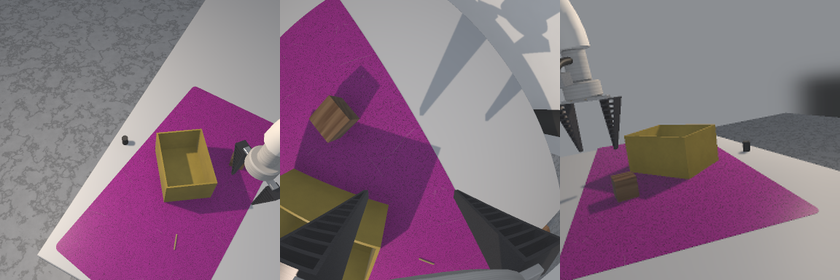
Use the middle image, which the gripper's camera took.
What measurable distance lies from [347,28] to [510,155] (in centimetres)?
30.1

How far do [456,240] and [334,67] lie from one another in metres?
0.332

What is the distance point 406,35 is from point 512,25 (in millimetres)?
262

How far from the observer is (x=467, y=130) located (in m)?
0.204

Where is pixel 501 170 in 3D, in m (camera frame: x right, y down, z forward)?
(0.126, 0.046, 0.219)

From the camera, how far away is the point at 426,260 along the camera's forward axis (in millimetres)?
239

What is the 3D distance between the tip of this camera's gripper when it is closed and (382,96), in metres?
0.123

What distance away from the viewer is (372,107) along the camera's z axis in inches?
7.43

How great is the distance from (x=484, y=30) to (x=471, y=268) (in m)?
0.582

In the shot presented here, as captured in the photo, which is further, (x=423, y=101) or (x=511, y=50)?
(x=511, y=50)

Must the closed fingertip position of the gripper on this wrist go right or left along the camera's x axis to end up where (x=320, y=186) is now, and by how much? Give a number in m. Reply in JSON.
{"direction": "left", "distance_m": 0.132}

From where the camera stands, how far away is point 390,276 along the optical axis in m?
0.244

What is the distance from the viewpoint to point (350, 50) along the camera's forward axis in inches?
6.82

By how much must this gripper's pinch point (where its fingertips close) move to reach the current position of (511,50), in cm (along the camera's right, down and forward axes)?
(24.4, -27.3, 17.3)

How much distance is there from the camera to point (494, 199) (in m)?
0.227

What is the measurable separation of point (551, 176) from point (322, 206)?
15.26 inches

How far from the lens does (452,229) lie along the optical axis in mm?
230

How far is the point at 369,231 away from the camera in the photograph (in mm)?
146

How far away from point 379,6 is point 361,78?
0.115 m

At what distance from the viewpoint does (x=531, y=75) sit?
0.314 m

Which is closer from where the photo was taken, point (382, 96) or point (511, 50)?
point (382, 96)

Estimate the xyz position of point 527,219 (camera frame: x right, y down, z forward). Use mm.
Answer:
(225, 160, 247)

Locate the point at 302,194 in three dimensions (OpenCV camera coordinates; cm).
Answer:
(-14.5, 6.9, 15.1)
